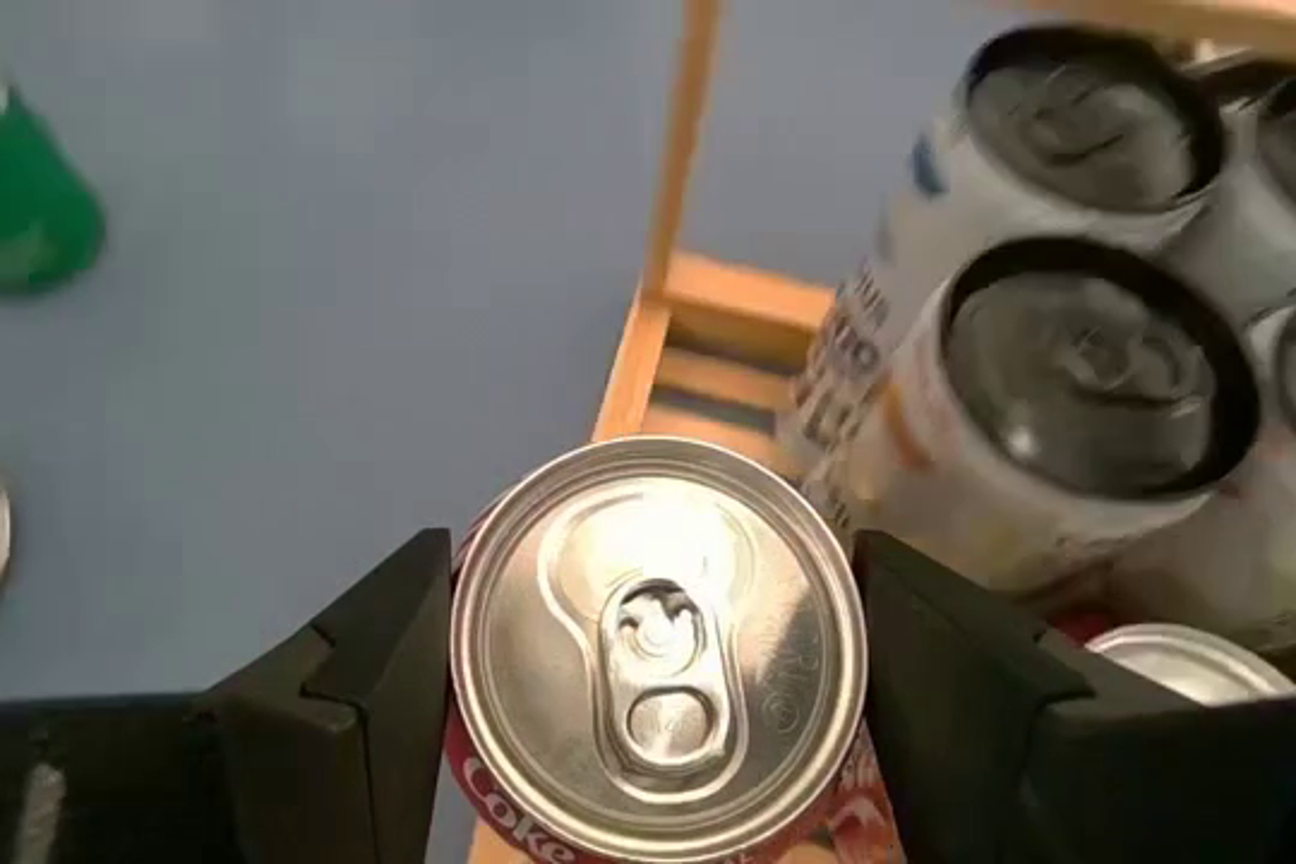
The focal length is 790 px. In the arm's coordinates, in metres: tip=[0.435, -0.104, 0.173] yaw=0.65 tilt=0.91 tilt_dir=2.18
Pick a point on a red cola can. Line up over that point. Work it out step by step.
Red cola can: pixel (654, 649)
Spot straight below the gripper: (646, 569)
Gap right in the image: about 0.000 m
Gap up in the image: about -0.012 m
Image right, in the arm's axes = (cos(yaw), sin(yaw)) = (cos(0.65), sin(0.65)) = (0.796, 0.605)
Image up, in the arm's axes = (-sin(yaw), cos(yaw)) = (-0.605, 0.796)
Move = gap right * image right + gap up * image up = 0.000 * (0.796, 0.605) + (-0.012) * (-0.605, 0.796) = (0.007, -0.010) m
Goal = tip + move = (0.435, -0.104) + (0.007, -0.010) = (0.442, -0.114) m
Length of the move = sqrt(0.007^2 + (-0.010)^2) = 0.012 m
Lined up before the move (within 0.02 m)? 0.012 < 0.02, so yes
